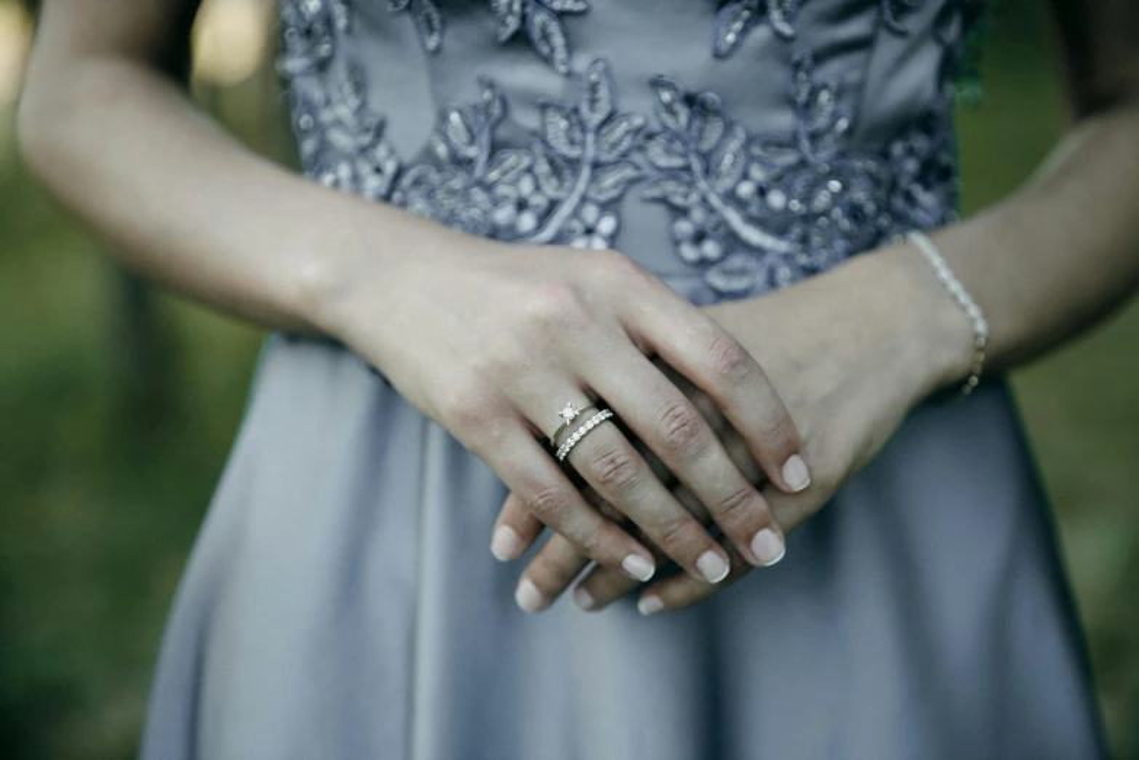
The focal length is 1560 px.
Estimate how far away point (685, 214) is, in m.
0.561
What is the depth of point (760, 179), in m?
0.564
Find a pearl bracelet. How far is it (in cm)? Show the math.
Position in the image: (960, 300)
Edge pixels: (922, 232), (979, 382)
Size in pixels = sqrt((979 - 922)^2 + (382 - 232)^2) = 160 px
True size ≈ 5.7 cm
Depth = focal length * true size / size in pixels = 1560 * 5.7 / 160 = 55.6 cm
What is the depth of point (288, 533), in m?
0.572
